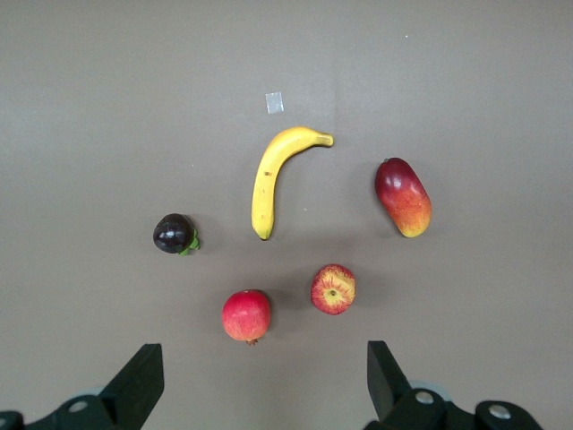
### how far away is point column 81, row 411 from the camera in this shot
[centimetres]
10.0

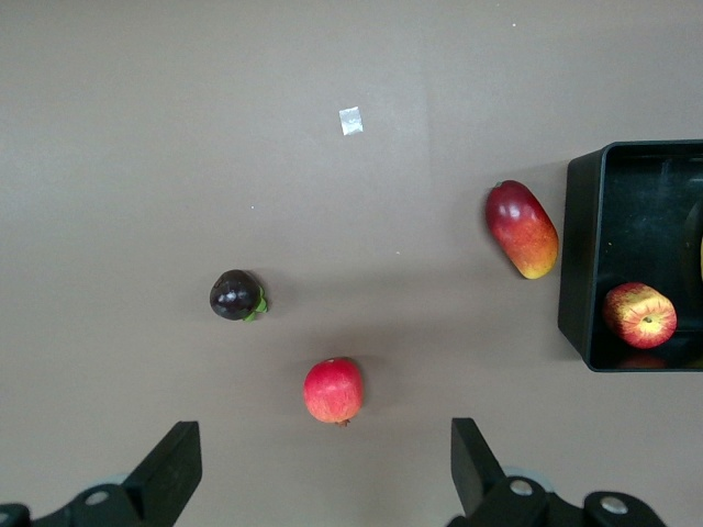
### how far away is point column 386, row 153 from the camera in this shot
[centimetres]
51.7

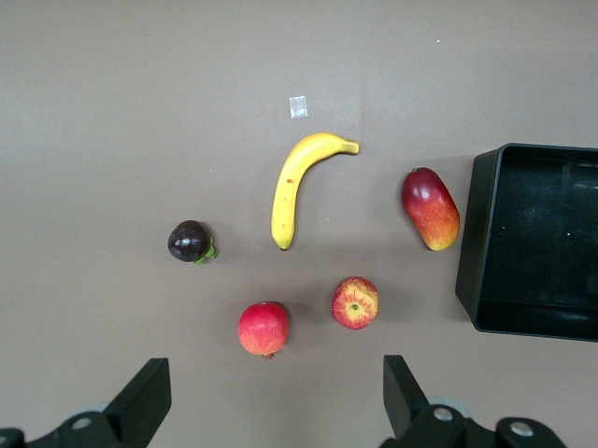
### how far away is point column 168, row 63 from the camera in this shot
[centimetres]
53.1

